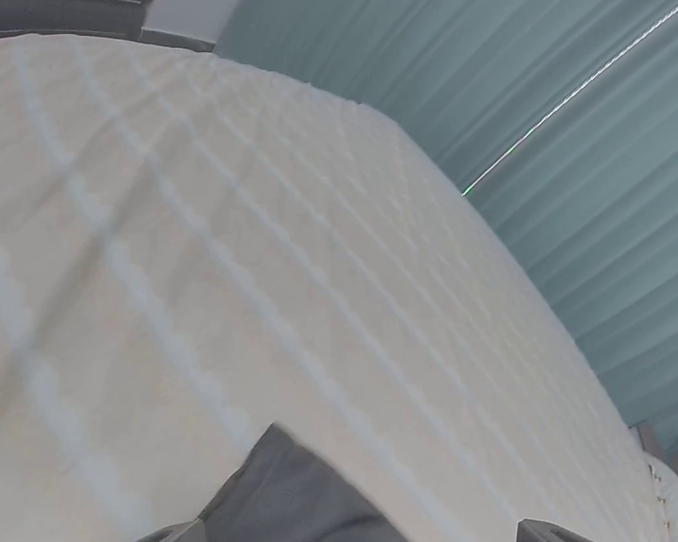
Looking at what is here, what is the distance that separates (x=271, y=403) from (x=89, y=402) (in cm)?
10.5

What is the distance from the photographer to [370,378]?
0.268m

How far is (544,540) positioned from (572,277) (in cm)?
145.6

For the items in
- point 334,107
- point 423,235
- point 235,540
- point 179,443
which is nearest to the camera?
point 235,540

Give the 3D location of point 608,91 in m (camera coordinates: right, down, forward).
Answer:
(0.951, -0.725, 1.009)

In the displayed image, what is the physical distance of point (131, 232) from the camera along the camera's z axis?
224 mm

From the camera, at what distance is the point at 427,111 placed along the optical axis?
4.582 ft

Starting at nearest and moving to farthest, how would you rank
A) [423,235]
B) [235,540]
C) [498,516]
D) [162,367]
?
[235,540] < [162,367] < [498,516] < [423,235]

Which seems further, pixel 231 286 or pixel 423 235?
pixel 423 235

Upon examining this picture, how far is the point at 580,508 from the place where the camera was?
1.124 feet

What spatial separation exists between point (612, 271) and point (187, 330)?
1482mm

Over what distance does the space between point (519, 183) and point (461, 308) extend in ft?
3.396

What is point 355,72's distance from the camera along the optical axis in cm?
153.2

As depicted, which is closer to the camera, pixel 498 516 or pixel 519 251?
pixel 498 516

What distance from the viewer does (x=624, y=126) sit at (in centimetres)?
100.7

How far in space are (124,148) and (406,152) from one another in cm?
79.6

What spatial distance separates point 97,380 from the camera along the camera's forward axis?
148mm

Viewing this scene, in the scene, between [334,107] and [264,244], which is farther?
[334,107]

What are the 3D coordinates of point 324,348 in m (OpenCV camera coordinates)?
(-0.011, 0.059, 0.260)

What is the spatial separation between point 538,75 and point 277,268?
1384 mm

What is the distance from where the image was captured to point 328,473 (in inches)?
6.91

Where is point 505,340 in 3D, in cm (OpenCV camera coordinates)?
(27.9, 10.7, 52.2)

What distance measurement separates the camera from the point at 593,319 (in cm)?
118.5
